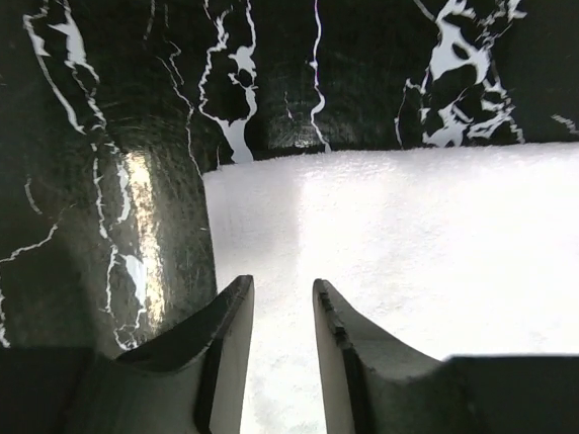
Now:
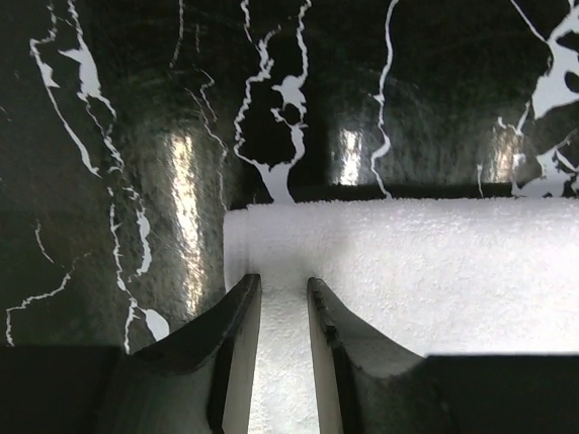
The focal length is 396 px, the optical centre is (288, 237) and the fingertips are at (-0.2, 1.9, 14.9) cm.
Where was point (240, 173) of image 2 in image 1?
[205, 128]
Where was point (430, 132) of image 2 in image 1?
[355, 91]
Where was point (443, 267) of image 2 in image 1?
[384, 210]
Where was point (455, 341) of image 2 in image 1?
[395, 273]
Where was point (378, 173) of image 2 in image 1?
[317, 126]
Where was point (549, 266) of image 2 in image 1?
[464, 205]
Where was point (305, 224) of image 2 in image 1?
[270, 180]
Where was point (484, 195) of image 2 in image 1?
[403, 144]
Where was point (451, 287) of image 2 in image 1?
[391, 227]
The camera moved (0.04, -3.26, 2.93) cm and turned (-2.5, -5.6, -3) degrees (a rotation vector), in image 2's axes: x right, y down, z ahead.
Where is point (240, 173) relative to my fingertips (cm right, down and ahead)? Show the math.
Match in image 1: (205, 128)
Lens distortion: small
Without the rotation = (205, 128) rotated by (2.5, 5.6, 3) degrees = (250, 108)
Shift in y = 108 - 173 = -65 px
Pixels from centre = 108 - 237 = -129 px
Depth = (focal length · move down - pixels from centre · move ahead) / shift = (396 · (-3.26) - (-129) · 2.93) / (-65) = (-1290.96 - (-377.97)) / (-65) = -912.99 / (-65) = 14.0 cm
Right of the camera = (x - centre x) · depth / focal length = (240 - 288) · 14.0 / 396 = -1.7 cm
Down from the camera = (y - centre y) · depth / focal length = (173 - 237) · 14.0 / 396 = -2.3 cm
Offset = (right, down, depth) - fingertips = (-1.7, -2.3, 14.0) - (-0.2, 1.9, 14.9) = (-1.5, -4.2, -0.9) cm
Would closing now pinch that exact spot? no
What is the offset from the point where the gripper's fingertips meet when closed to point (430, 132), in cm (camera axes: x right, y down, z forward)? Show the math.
Match in image 1: (355, 91)
Lens distortion: small
Without the rotation = (355, 91) rotated by (2.5, 5.6, 3) degrees = (406, 72)
Shift in y = 72 - 132 = -60 px
Pixels from centre = 72 - 237 = -165 px
Depth = (focal length · move down - pixels from centre · move ahead) / shift = (396 · (-3.26) - (-165) · 2.93) / (-60) = (-1290.96 - (-483.45)) / (-60) = -807.51 / (-60) = 13.5 cm
Right of the camera = (x - centre x) · depth / focal length = (430 - 288) · 13.5 / 396 = 4.8 cm
Down from the camera = (y - centre y) · depth / focal length = (132 - 237) · 13.5 / 396 = -3.6 cm
Offset = (right, down, depth) - fingertips = (4.8, -3.6, 13.5) - (-0.2, 1.9, 14.9) = (5.0, -5.5, -1.4) cm
Would closing now pinch that exact spot? no
